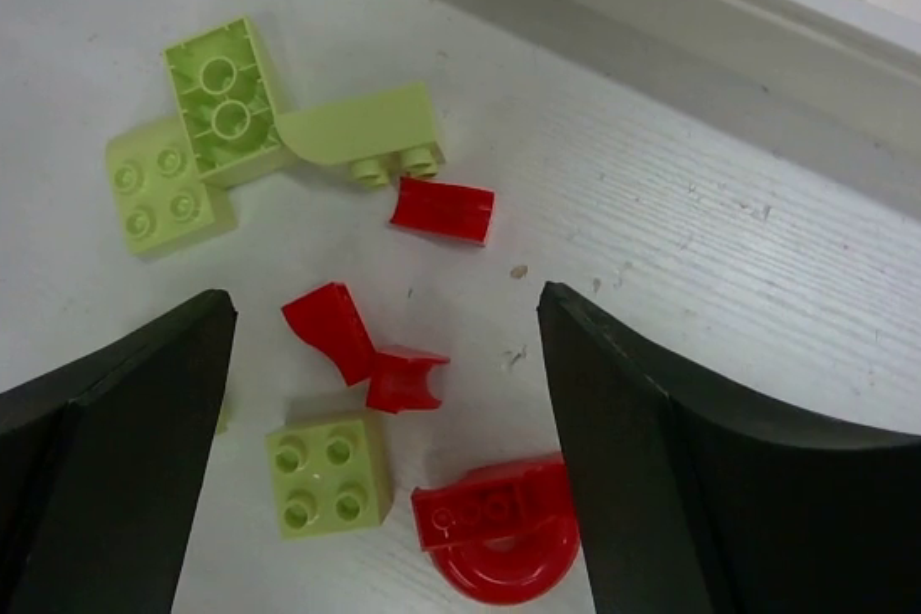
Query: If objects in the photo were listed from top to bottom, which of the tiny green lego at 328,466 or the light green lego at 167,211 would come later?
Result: the tiny green lego
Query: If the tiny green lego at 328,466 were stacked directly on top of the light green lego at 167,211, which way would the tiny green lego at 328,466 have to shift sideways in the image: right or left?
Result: left
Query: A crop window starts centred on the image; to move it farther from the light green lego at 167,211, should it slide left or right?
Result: right
